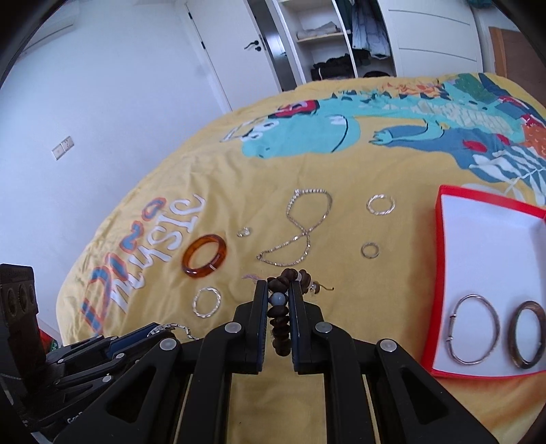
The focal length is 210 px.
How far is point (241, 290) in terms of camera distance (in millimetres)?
235

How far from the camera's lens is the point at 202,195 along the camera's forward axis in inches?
16.45

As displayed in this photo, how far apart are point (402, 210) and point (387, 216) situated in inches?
0.99

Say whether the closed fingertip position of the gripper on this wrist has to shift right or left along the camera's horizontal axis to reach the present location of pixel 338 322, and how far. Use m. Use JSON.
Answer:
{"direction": "right", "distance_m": 0.055}

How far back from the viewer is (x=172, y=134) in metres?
1.594

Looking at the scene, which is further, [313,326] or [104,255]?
[104,255]

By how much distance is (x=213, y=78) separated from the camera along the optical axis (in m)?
1.798

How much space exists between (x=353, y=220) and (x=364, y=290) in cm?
9.8

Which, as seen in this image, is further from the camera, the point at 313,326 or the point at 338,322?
the point at 338,322

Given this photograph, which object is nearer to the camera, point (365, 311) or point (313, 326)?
point (313, 326)

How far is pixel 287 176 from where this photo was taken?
362mm

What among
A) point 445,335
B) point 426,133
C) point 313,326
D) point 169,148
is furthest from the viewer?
point 169,148

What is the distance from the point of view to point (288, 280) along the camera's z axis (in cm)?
11.9

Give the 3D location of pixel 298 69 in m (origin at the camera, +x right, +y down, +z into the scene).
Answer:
(0.142, -1.126, 1.120)

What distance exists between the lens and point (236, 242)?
29.3 centimetres

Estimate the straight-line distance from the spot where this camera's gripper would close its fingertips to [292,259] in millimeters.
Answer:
116

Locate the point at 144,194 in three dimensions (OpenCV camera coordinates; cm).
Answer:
(-43.2, -12.5, 57.9)

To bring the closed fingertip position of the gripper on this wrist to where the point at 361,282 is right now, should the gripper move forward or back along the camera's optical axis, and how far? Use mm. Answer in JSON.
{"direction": "forward", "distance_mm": 66}

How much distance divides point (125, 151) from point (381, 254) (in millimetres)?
1750

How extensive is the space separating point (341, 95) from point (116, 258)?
859 millimetres

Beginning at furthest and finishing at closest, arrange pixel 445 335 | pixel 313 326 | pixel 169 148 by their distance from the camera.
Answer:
pixel 169 148, pixel 445 335, pixel 313 326

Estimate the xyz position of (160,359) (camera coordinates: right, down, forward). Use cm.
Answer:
(-4.1, 4.4, 5.5)

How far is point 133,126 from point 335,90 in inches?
59.25

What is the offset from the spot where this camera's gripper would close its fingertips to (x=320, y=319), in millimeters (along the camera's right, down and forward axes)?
(18, 1, -44)

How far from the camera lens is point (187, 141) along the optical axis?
0.922 metres

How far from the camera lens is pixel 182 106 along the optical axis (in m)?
1.620

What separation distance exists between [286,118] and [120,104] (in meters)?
1.468
